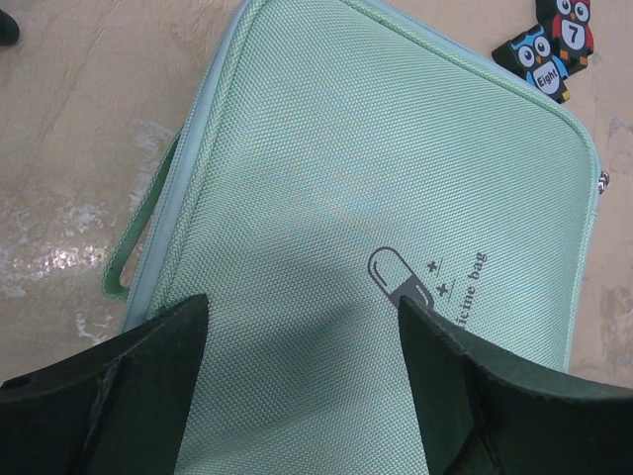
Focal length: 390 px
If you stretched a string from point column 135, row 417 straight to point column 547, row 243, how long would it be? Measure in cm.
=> 20.3 cm.
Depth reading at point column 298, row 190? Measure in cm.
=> 16.0 cm.
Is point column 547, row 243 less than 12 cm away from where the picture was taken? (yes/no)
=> No.
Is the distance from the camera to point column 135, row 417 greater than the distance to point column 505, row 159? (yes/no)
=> No.
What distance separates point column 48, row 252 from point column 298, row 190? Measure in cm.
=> 14.5 cm.
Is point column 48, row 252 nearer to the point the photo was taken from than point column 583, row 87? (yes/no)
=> Yes.
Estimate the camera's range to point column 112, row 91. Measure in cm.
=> 21.9 cm.
